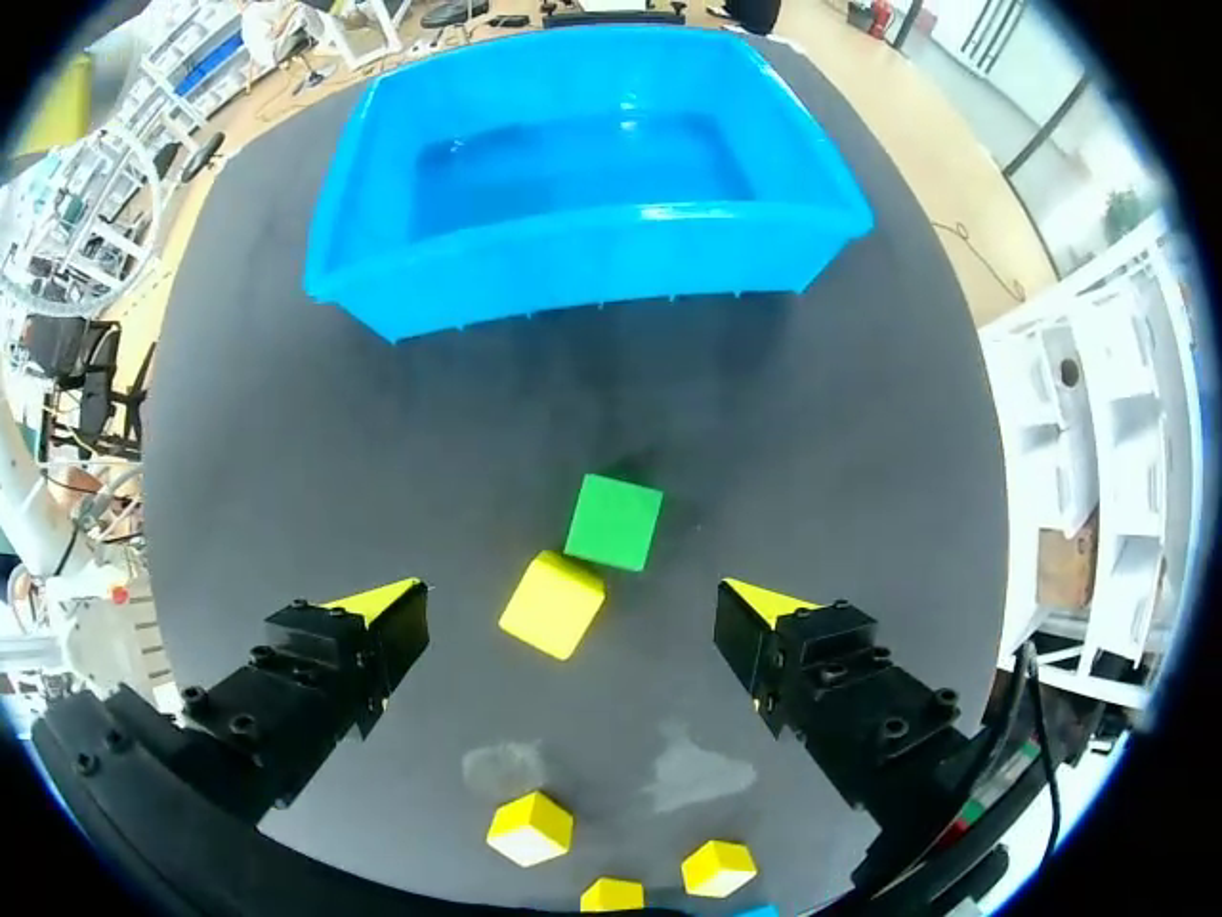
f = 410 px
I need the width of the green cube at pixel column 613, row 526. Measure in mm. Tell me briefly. Somewhere near 28 millimeters.
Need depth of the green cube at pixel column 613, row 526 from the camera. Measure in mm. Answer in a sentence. The green cube at pixel column 613, row 526 sits about 140 millimeters away.
